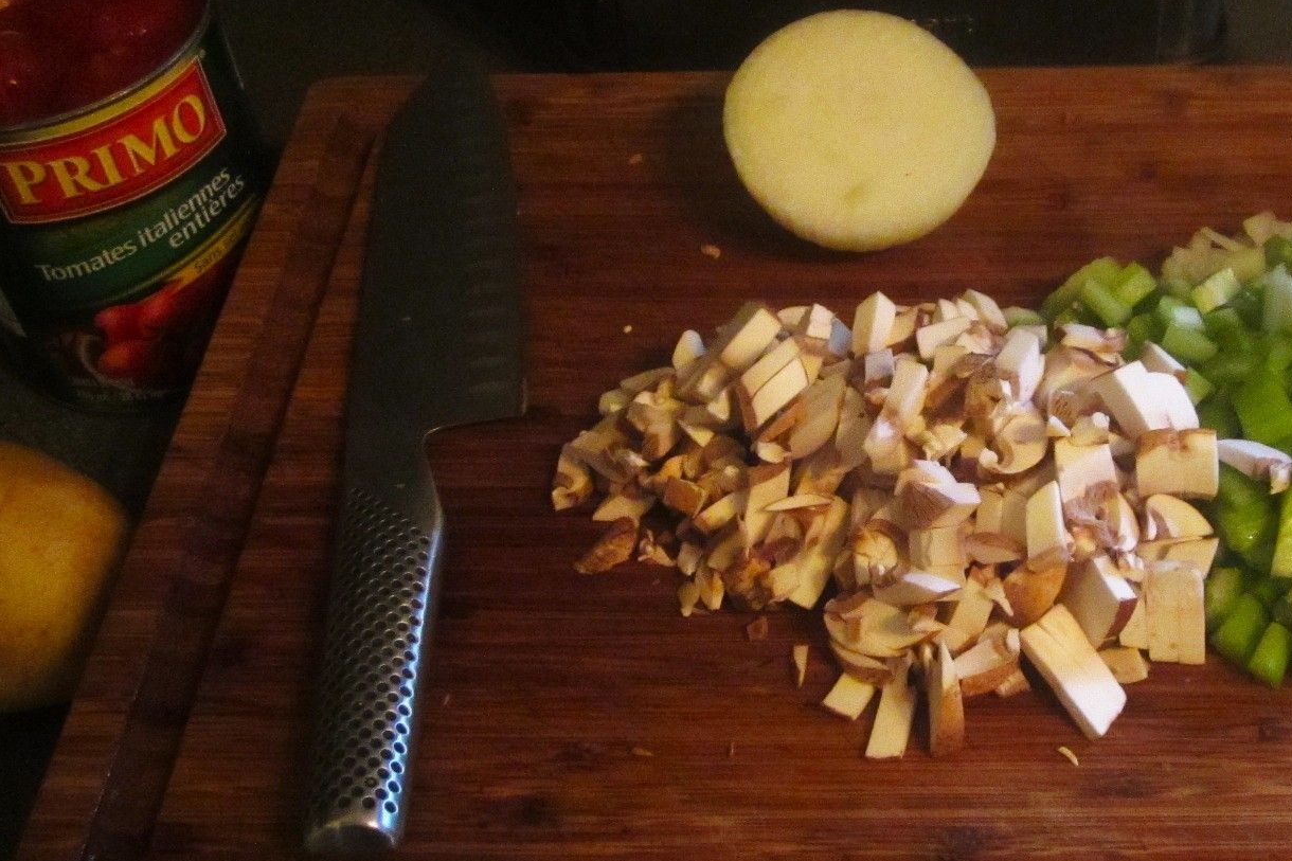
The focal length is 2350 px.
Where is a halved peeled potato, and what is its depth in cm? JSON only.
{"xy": [857, 129], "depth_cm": 69.4}
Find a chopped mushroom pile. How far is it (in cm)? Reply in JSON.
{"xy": [920, 496], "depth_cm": 59.8}
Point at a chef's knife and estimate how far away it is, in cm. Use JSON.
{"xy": [391, 422], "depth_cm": 66.0}
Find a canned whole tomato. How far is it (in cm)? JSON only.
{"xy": [73, 148], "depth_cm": 64.0}
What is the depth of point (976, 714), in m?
0.603
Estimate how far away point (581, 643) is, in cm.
62.2
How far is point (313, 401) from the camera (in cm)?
67.5
